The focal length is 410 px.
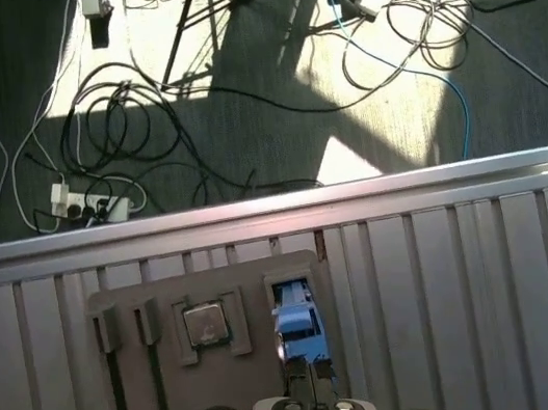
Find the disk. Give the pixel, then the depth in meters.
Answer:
[296,320], 0.201 meters

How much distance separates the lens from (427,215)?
14.29 inches

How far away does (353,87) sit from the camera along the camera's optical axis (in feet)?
3.976

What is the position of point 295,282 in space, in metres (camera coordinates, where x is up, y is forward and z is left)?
(-0.062, 0.323, -0.017)

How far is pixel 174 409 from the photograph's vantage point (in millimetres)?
353

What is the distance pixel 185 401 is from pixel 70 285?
0.146 metres

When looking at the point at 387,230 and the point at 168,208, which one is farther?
the point at 168,208

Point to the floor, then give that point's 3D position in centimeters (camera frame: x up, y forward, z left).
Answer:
[203, 99], at (31.2, 122.3, 20.8)

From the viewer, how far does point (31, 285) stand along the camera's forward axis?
0.368m

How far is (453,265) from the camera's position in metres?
0.360

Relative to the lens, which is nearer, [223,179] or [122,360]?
[122,360]

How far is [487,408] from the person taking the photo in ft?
1.153

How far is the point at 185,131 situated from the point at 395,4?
719 millimetres

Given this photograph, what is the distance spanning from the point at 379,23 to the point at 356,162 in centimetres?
41.5

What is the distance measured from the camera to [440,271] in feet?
1.181

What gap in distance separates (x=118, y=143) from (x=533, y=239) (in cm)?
113.1

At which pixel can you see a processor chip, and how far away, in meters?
[205,324], 0.344 meters

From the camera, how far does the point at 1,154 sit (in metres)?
1.245

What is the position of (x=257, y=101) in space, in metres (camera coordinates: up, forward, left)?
(0.304, 1.218, 0.048)

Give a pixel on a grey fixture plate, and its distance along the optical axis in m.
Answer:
(129,382), 0.352 m
